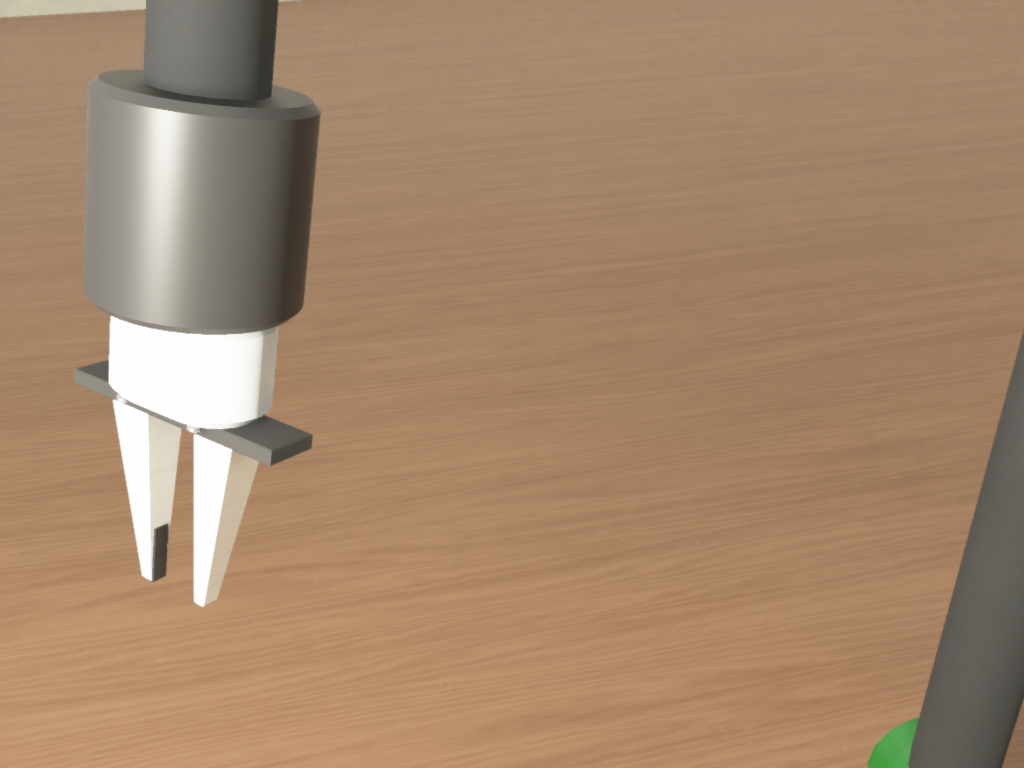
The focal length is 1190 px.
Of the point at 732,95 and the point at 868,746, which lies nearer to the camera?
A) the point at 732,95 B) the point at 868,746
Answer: B
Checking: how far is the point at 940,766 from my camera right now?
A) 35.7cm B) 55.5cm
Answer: B
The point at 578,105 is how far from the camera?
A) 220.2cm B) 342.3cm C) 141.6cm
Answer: A
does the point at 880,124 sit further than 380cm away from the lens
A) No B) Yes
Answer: A
